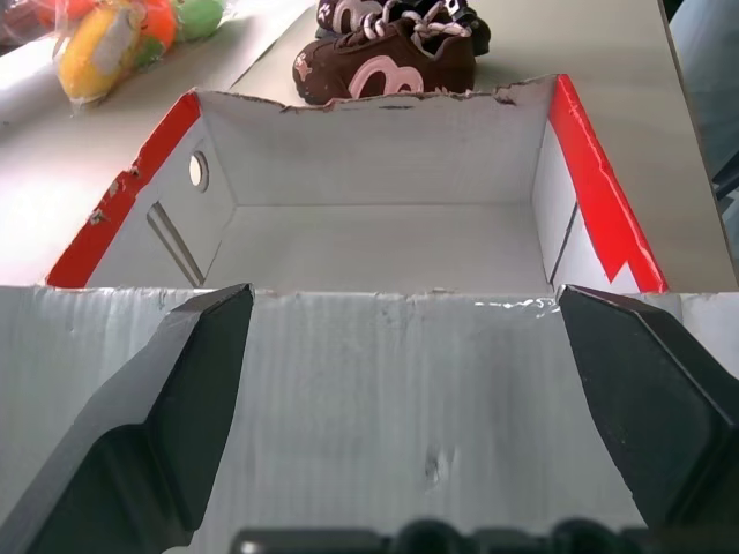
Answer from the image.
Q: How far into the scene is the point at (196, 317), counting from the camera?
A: About 0.079 metres from the camera.
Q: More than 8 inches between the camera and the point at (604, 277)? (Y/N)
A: N.
